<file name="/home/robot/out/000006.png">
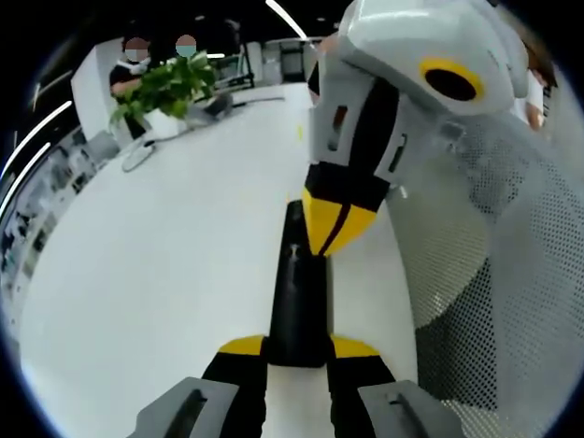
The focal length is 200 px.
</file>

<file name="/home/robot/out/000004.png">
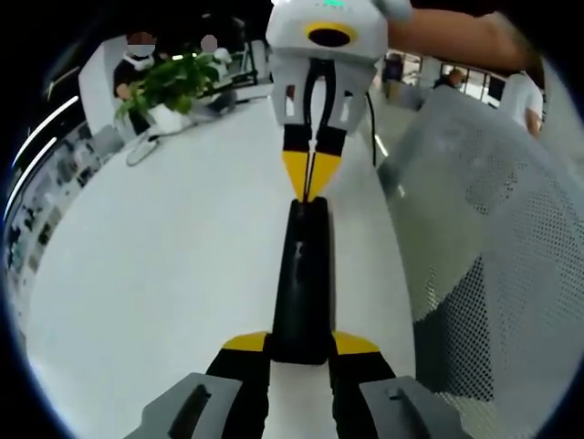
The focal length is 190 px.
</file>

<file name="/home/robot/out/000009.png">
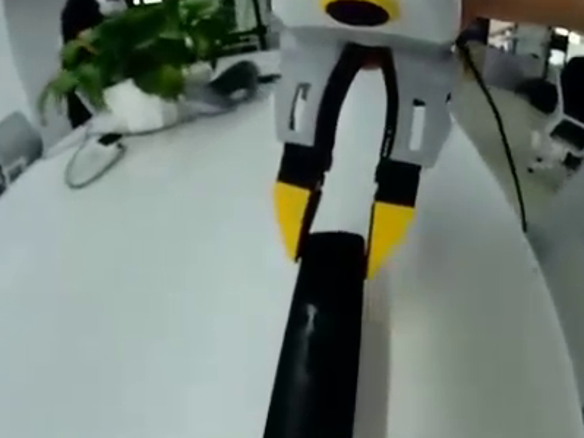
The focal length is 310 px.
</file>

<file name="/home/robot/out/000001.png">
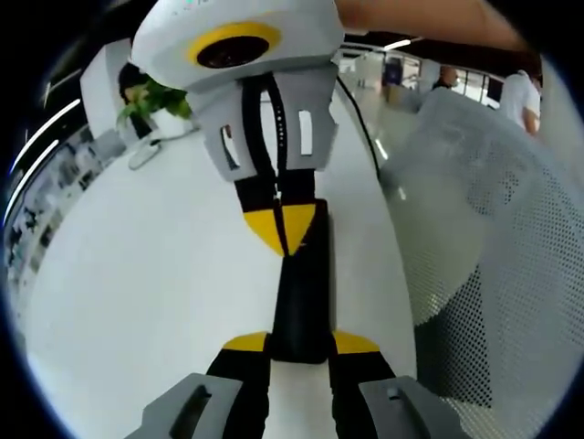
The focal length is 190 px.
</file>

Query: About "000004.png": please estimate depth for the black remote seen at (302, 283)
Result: about 13.6 cm
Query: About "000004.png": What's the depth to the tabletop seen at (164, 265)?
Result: about 16.5 cm
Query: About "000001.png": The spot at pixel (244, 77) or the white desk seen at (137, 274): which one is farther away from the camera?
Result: the white desk seen at (137, 274)
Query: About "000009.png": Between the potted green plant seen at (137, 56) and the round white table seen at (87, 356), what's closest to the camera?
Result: the round white table
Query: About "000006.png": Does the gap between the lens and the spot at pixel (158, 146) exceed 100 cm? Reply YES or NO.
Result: NO
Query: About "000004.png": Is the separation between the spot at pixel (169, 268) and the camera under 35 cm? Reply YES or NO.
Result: YES
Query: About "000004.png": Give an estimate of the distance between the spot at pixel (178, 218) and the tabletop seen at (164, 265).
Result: about 6.8 cm
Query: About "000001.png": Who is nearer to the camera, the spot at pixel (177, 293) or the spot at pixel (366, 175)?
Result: the spot at pixel (177, 293)
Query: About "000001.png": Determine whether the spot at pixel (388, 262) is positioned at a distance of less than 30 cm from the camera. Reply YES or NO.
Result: YES
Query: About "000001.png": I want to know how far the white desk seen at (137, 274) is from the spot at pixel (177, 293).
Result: about 7.7 cm
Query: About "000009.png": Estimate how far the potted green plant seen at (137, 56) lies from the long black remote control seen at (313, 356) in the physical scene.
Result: about 53.8 cm
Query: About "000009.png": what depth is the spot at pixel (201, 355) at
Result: about 18.5 cm
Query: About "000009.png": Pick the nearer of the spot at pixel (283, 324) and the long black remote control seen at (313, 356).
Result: the long black remote control seen at (313, 356)
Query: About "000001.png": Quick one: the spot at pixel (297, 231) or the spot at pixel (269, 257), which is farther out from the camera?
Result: the spot at pixel (269, 257)
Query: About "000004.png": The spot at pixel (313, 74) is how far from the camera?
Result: about 11.7 cm
